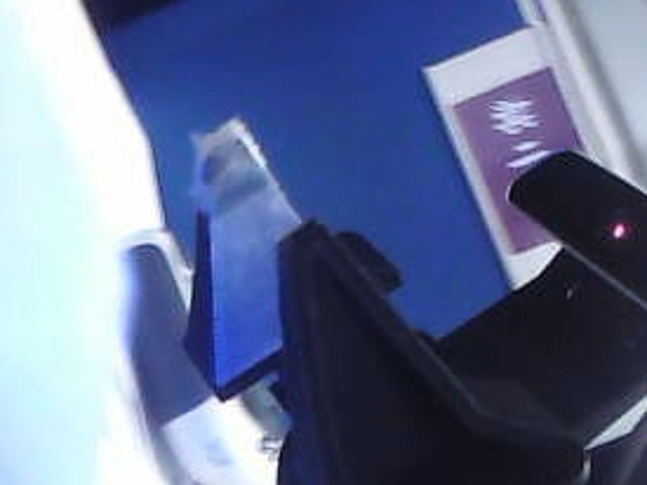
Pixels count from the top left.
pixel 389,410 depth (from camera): 23.4 centimeters.
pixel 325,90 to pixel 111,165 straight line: 18.7 centimeters.
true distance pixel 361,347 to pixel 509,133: 57.2 centimeters.
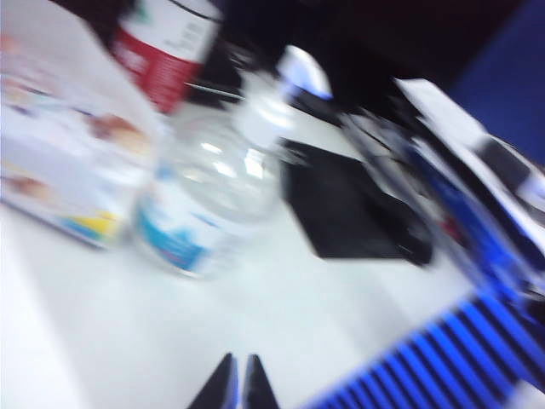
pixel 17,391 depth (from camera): 17.6 centimeters.
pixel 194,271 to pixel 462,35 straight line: 69.7 centimeters.
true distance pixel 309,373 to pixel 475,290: 38.6 centimeters.
